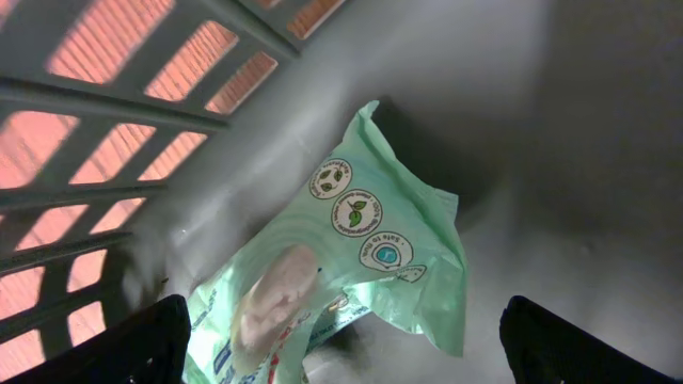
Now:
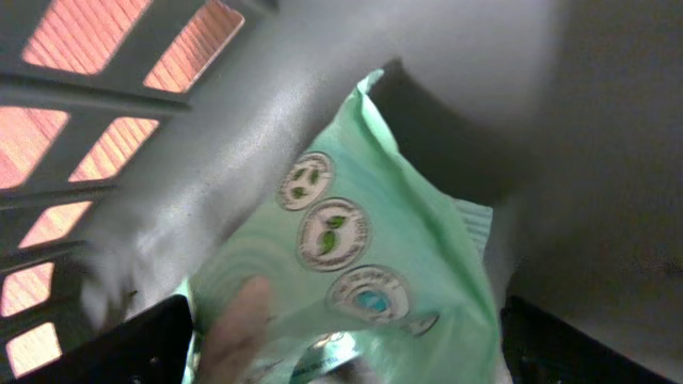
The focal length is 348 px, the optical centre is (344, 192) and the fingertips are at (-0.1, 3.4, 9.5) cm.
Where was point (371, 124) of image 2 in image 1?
[374, 139]
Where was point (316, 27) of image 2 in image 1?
[326, 69]
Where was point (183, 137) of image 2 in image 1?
[222, 148]
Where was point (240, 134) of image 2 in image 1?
[264, 147]
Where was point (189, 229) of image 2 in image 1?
[217, 224]
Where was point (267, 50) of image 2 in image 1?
[288, 85]
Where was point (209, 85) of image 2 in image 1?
[246, 110]
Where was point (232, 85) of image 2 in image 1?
[259, 110]
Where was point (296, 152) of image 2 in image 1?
[311, 161]
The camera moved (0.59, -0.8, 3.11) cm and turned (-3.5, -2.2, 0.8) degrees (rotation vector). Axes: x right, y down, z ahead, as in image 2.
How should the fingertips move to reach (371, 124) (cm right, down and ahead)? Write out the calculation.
Match in image 1: (374, 139)
Lens distortion: small, but the parallax is too slight for a reliable depth
Estimated depth: about 8.8 cm
Right of the camera = (x - centre x) * depth / focal length = (371 - 344) * 8.8 / 348 = 0.7 cm
Down from the camera = (y - centre y) * depth / focal length = (124 - 192) * 8.8 / 348 = -1.7 cm
Offset = (right, down, depth) - fingertips = (0.7, -1.7, 8.8) - (-0.1, 3.4, 9.5) = (0.8, -5.1, -0.7) cm
Between the fingers? no
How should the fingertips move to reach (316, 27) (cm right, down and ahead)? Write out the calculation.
Match in image 1: (326, 69)
Lens distortion: small
Without the rotation = (326, 69) rotated by (3.5, 2.2, -0.8) degrees = (337, 45)
Shift in x = 337 - 316 = 21 px
Pixels from centre = 337 - 344 = -7 px
Depth = (focal length * move right - pixels from centre * move ahead) / shift = (348 * 0.59 - (-7) * 3.11) / 21 = (205.32 - (-21.77)) / 21 = 227.09 / 21 = 10.8 cm
Right of the camera = (x - centre x) * depth / focal length = (316 - 344) * 10.8 / 348 = -0.9 cm
Down from the camera = (y - centre y) * depth / focal length = (27 - 192) * 10.8 / 348 = -5.1 cm
Offset = (right, down, depth) - fingertips = (-0.9, -5.1, 10.8) - (-0.1, 3.4, 9.5) = (-0.8, -8.5, 1.3) cm
Between the fingers? no
